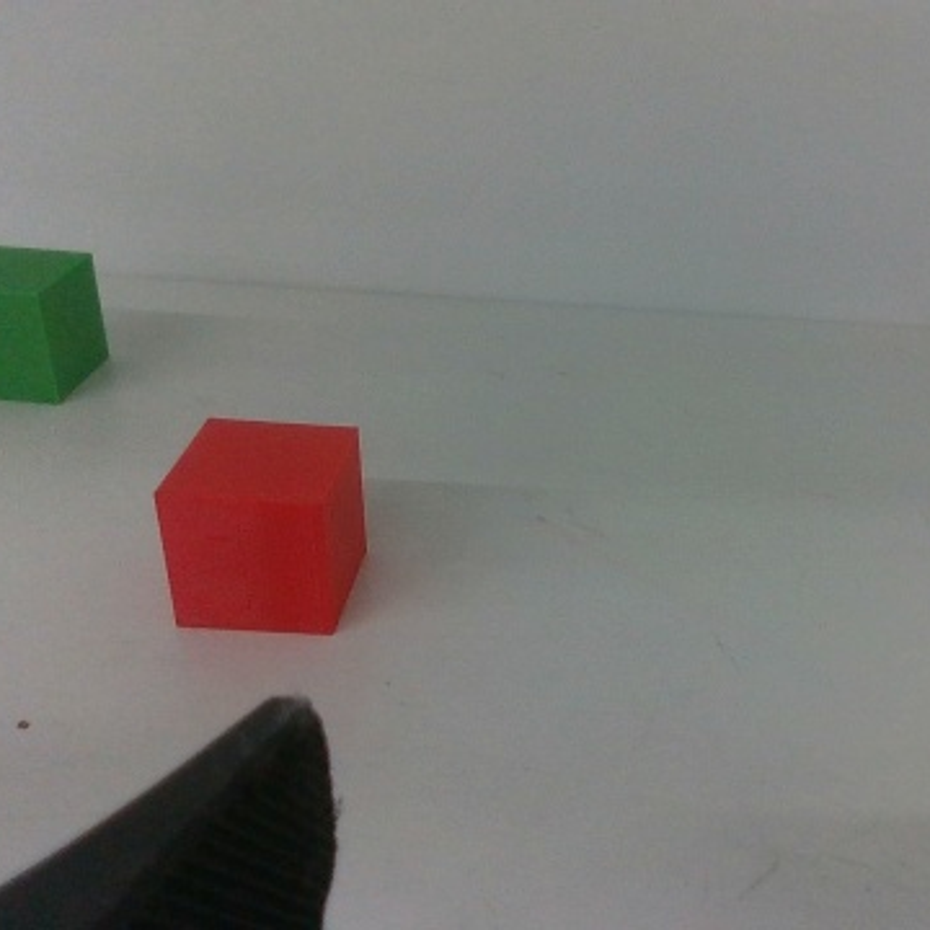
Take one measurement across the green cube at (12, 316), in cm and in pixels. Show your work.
Real size ≈ 6.7 cm
Endpoints: (12, 249), (12, 401)
Apparent size = 401 - 249 = 152 px
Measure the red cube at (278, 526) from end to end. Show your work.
Real size ≈ 7.0 cm
Endpoints: (159, 520), (366, 531)
Apparent size = sqrt((366 - 159)^2 + (531 - 520)^2) = 207 px
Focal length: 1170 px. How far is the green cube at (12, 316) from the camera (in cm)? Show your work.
Distance from the camera = focal length * real size / apparent size = 1170 * 6.7 / 152 = 51.6 cm
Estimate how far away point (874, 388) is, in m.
0.578
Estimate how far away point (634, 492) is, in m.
0.474
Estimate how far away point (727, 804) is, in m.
0.335
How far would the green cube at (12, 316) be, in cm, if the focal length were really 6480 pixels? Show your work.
Distance from the camera = focal length * real size / apparent size = 6480 * 6.7 / 152 = 285.6 cm
